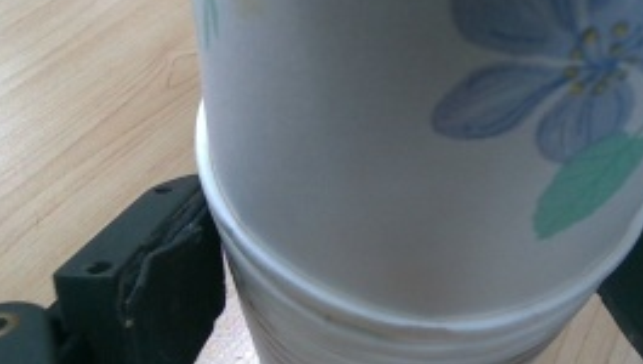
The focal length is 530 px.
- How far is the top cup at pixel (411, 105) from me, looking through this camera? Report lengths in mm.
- The top cup at pixel (411, 105) sits about 43 millimetres away.
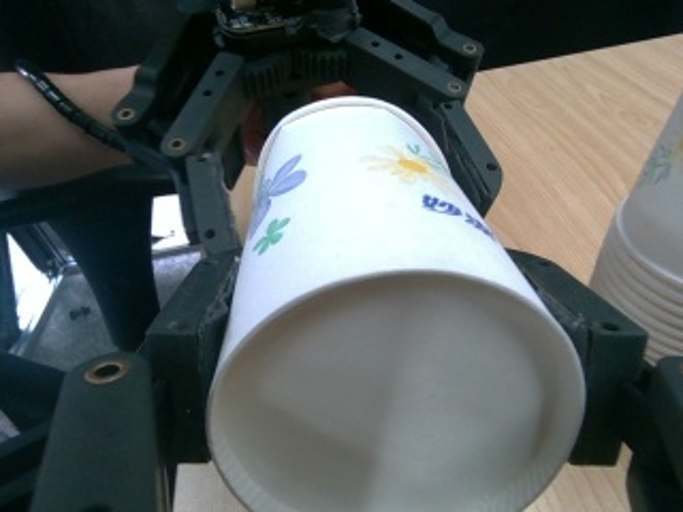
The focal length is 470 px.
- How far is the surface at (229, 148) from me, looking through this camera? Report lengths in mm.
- The surface at (229, 148) sits about 158 millimetres away.
